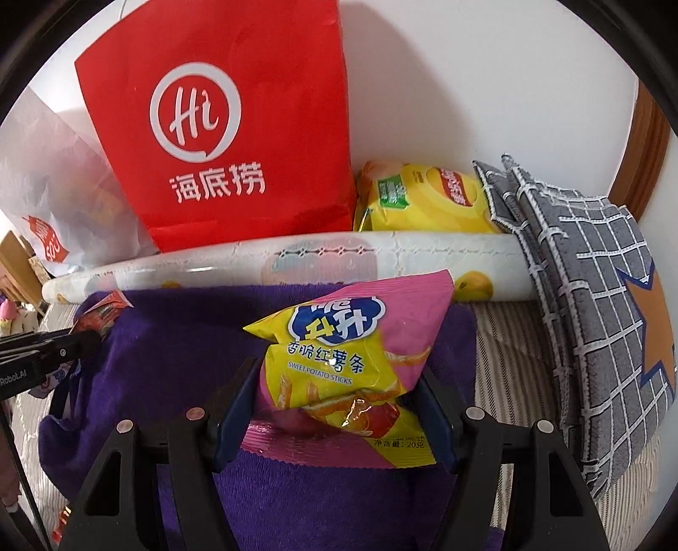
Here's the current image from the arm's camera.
distance camera to the point at (x=457, y=297) - 18 cm
line length the point at (x=172, y=399) to the point at (x=219, y=349) - 6 cm
the point at (x=307, y=402) depth estimate - 8 cm
